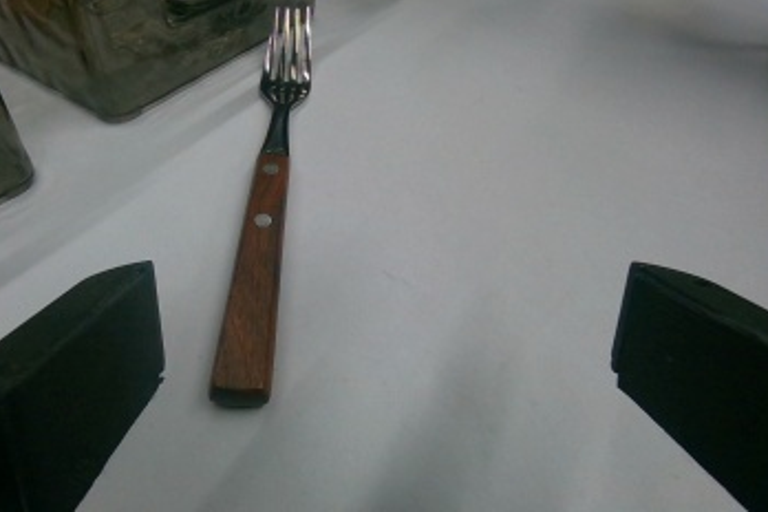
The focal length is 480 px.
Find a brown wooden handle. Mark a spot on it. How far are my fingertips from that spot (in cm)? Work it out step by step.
Where the fingertips would meet: pixel (383, 279), depth ≈ 11.4 cm
Brown wooden handle: pixel (243, 369), depth ≈ 12.8 cm
Ahead = object depth − fingertip depth = 12.8 − 11.4 = 1.4 cm
Right of the fingertips ≈ -3.6 cm
Down from the fingertips ≈ 2.5 cm
Total distance = √(ahead² + right² + down²) = √(1.4² + (-3.6)² + 2.5²) = 4.6 cm
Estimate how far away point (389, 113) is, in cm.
23.1
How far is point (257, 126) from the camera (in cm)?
21.3
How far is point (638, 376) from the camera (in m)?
0.081
